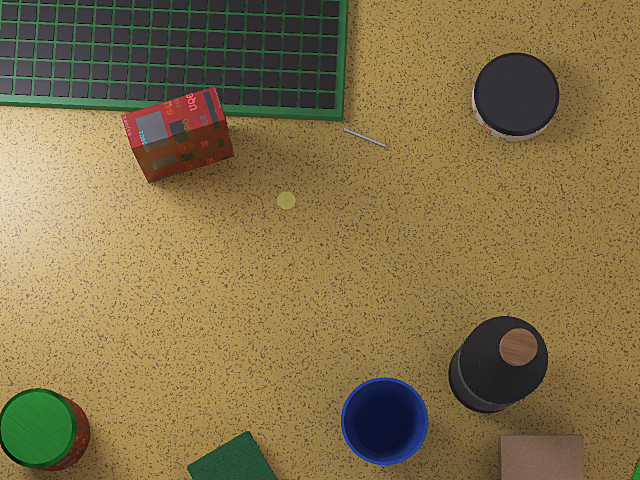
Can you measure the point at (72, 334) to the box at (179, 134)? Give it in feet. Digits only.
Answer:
0.9
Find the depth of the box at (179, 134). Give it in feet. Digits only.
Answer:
5.6
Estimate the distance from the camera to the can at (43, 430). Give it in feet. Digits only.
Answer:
5.6
